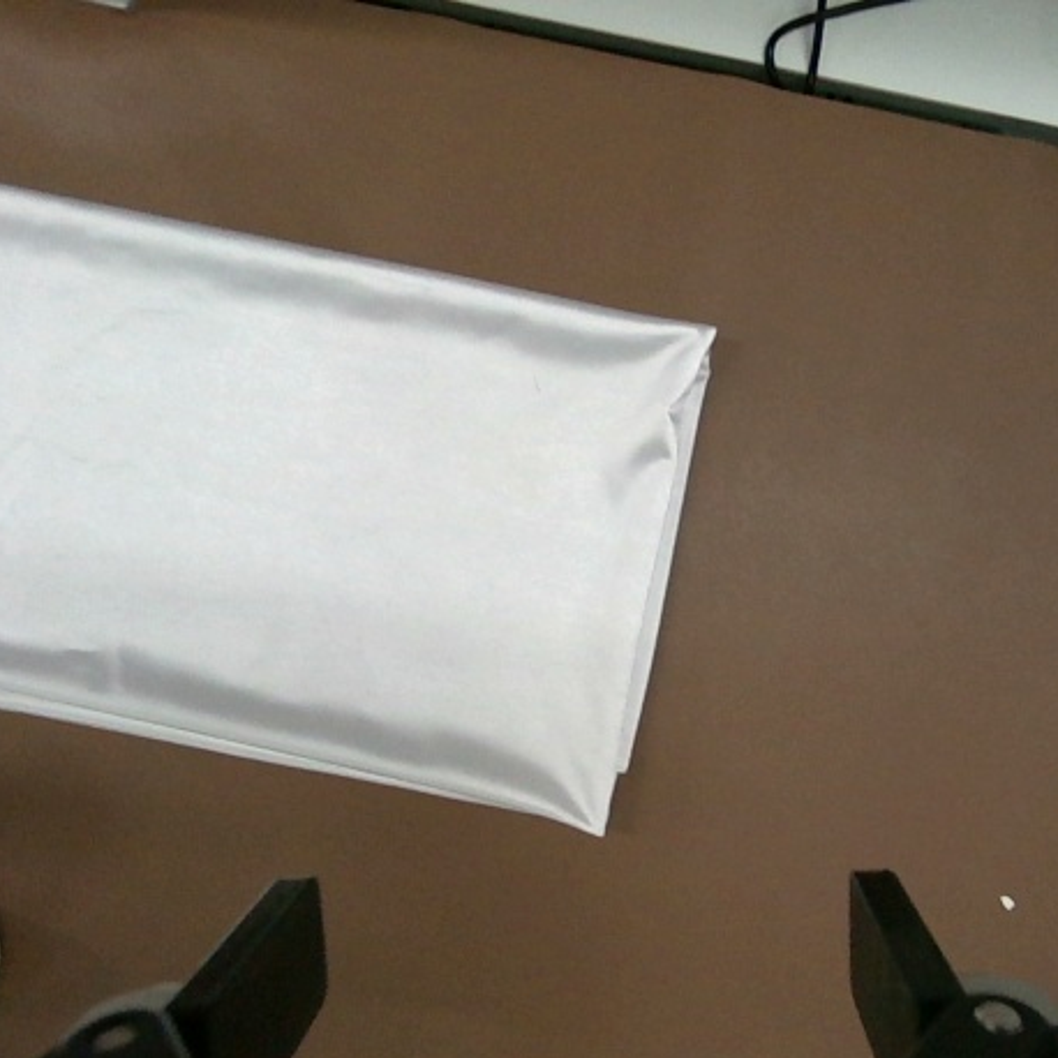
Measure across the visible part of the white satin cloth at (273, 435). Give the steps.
Actual size ≈ 35.0 cm
Edges: (211, 749), (310, 250)
Size in the image = √((310 - 211)² + (749 - 250)²) = 509 px
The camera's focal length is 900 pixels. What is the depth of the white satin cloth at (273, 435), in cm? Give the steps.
Depth = focal length × actual size / size in the image = 900 × 35.0 / 509 = 61.9 cm
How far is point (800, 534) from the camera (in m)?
0.62
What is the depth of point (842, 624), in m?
0.62
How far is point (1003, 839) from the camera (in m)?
0.62
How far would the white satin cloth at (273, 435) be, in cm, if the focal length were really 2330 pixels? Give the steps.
Depth = focal length × actual size / size in the image = 2330 × 35.0 / 509 = 160.2 cm
